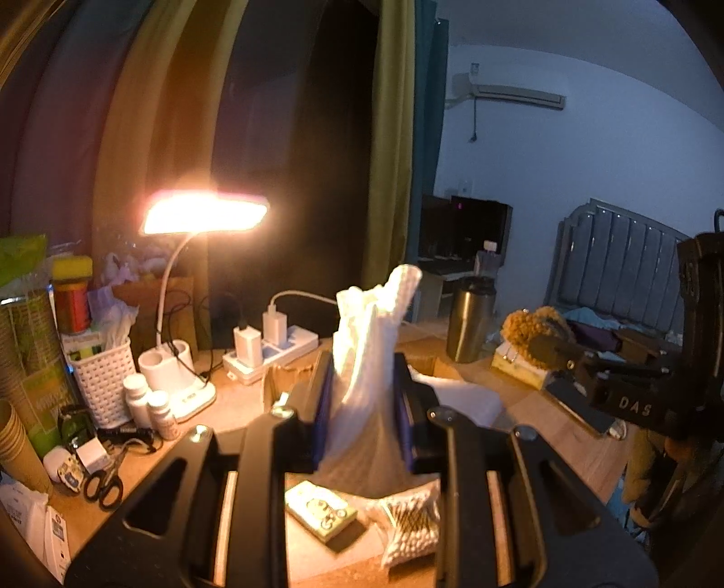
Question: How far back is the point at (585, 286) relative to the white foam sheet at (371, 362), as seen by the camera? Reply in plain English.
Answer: 58.7 inches farther.

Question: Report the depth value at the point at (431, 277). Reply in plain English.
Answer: Looks like 52.1 inches.

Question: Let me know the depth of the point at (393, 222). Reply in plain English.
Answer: 42.9 inches from the camera.

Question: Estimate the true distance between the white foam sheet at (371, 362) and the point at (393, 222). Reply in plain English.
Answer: My estimate is 41.0 inches.

